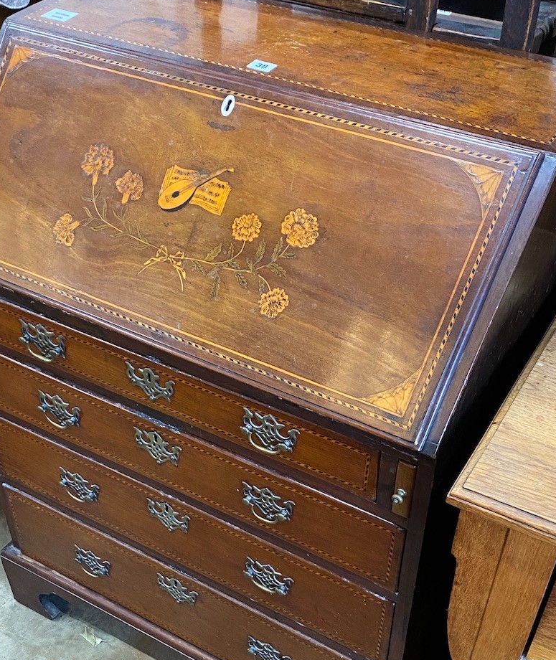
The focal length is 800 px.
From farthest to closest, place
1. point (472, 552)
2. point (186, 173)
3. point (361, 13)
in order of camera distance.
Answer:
point (361, 13) → point (186, 173) → point (472, 552)

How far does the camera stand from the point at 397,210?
1113 millimetres

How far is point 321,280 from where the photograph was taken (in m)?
1.13

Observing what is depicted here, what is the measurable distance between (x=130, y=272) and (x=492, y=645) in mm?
770

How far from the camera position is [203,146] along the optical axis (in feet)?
4.09

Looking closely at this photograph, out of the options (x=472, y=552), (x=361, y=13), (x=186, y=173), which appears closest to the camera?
(x=472, y=552)

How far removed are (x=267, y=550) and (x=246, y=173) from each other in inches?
24.5

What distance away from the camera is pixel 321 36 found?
1.41 metres

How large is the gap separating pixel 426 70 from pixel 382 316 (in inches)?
17.7

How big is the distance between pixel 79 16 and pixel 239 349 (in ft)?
2.41

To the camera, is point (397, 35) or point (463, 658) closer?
point (463, 658)

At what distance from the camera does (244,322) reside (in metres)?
1.16

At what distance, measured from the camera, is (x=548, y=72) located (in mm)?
1289

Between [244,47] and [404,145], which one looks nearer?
[404,145]

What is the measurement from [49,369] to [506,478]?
0.85 meters

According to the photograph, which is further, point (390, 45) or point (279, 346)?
point (390, 45)

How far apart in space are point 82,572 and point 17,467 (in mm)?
285

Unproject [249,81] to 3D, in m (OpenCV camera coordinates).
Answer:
(-0.04, -0.38, 1.27)

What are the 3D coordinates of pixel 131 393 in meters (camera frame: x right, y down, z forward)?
(-0.24, 0.11, 1.34)

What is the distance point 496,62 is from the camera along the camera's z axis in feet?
4.33

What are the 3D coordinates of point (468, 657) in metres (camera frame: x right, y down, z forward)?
(0.28, 0.49, 1.16)

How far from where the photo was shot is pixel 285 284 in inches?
45.2

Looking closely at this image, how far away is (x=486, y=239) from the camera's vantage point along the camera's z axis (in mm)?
1055
